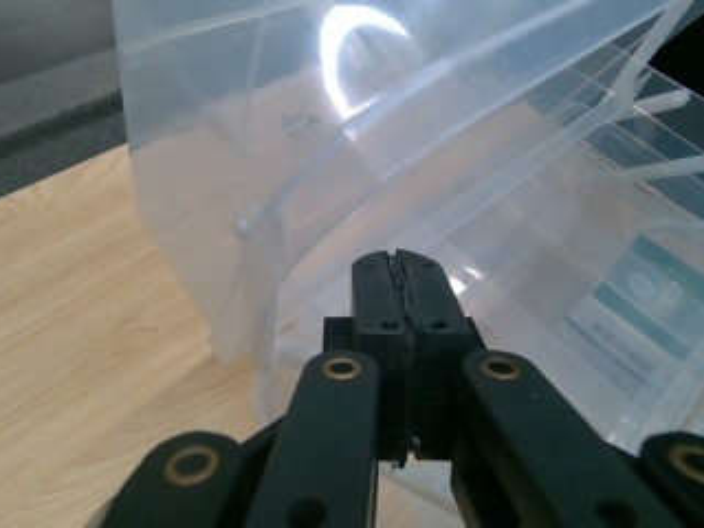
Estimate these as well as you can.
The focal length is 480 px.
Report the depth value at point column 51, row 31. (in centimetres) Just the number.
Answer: 147
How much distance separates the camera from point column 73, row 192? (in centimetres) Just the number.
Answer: 41
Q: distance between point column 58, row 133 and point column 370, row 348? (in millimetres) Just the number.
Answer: 1451
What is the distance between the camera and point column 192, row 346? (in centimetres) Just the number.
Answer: 35
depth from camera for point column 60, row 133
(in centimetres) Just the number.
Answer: 125
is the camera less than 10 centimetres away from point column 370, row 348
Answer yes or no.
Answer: Yes
